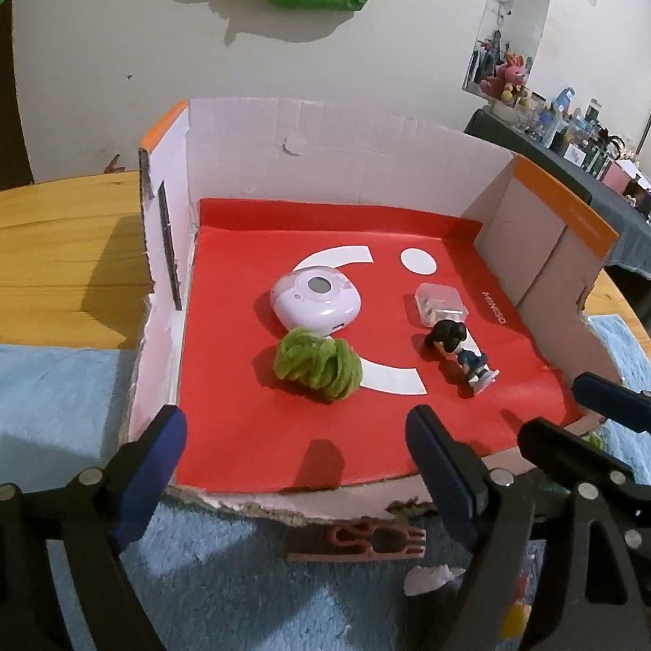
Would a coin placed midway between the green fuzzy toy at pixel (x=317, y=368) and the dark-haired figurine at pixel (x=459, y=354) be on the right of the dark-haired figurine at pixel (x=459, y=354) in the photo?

No

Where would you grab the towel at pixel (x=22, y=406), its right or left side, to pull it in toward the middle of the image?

Right

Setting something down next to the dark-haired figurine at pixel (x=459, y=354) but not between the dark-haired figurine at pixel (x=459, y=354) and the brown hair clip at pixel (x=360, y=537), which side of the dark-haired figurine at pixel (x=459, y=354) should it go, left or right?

Right

